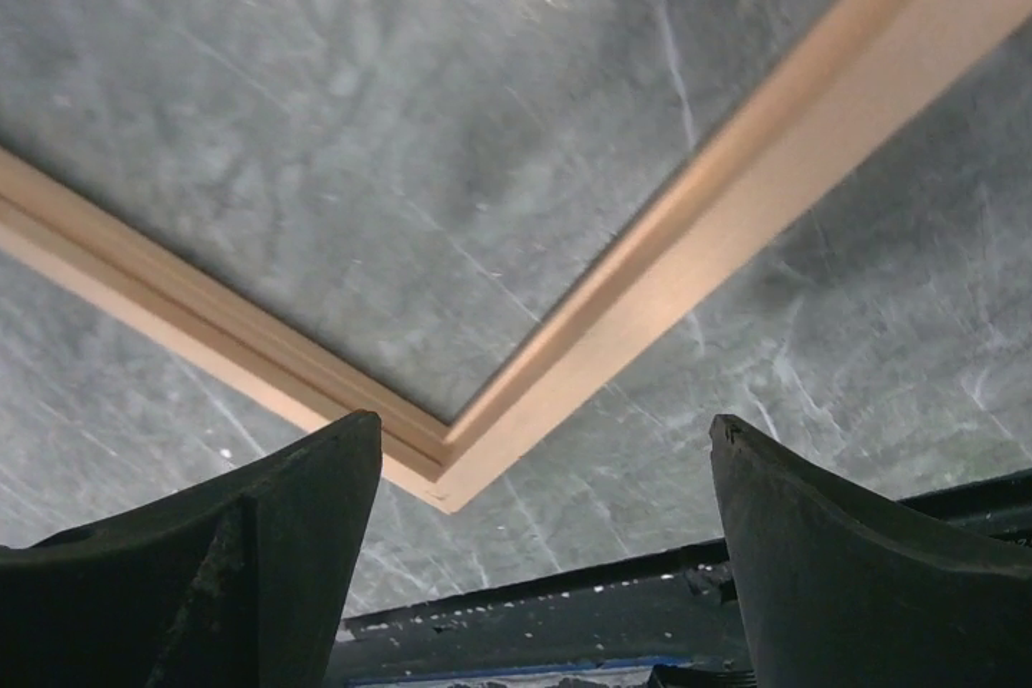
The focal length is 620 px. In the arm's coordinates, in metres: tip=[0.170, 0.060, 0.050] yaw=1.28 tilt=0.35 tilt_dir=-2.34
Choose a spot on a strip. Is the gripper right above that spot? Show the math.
Strip: at (887, 50)
Spot straight below the gripper: (574, 353)
Error right in the image ≈ 0.055 m
Error up in the image ≈ 0.079 m
Image right, in the arm's axes = (cos(yaw), sin(yaw)) = (cos(1.28), sin(1.28)) = (0.287, 0.958)
Image up, in the arm's axes = (-sin(yaw), cos(yaw)) = (-0.958, 0.287)
Move = error right × image right + error up × image up = 0.055 × (0.287, 0.958) + 0.079 × (-0.958, 0.287) = (-0.060, 0.075) m
New position = tip + move = (0.170, 0.060) + (-0.060, 0.075) = (0.110, 0.135) m
Distance to move = √((-0.060)² + 0.075²) = 0.096 m
Lined up (within 0.02 m)? 0.096 ≥ 0.02, so no
